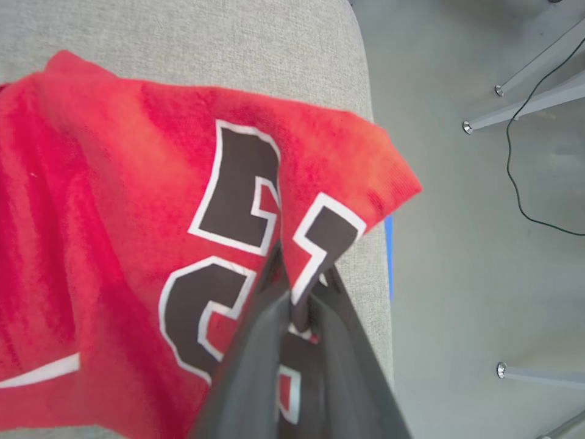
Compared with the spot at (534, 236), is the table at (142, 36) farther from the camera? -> no
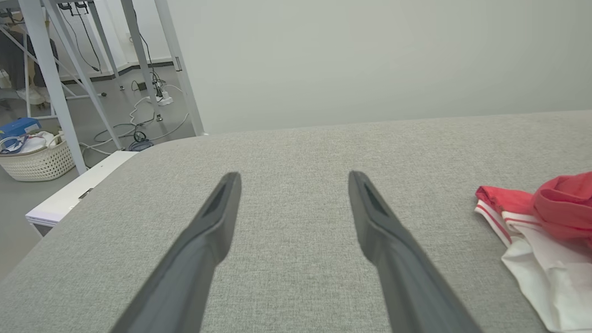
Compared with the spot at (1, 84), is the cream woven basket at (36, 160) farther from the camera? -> no
